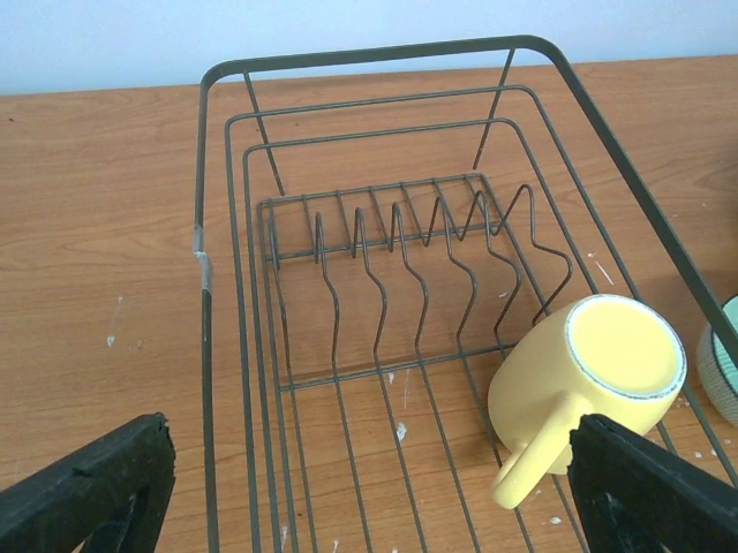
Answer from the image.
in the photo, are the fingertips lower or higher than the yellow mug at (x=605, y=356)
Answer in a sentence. In the photo, the fingertips appear lower than the yellow mug at (x=605, y=356).
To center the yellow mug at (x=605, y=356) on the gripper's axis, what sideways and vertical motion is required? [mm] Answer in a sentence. Move the gripper 109 millimetres to the right and 49 millimetres down.
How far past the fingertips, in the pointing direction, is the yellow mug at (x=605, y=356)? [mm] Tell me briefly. 104 millimetres forward.
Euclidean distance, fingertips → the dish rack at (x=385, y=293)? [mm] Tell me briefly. Close to 263 millimetres.
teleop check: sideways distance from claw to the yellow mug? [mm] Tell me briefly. Just about 109 millimetres to the right.
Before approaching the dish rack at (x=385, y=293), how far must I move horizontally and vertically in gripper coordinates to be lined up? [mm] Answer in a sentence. In the end effector's frame, pointing the fingers straight at the dish rack at (x=385, y=293) calls for a shift of 12 millimetres to the right and 89 millimetres down.
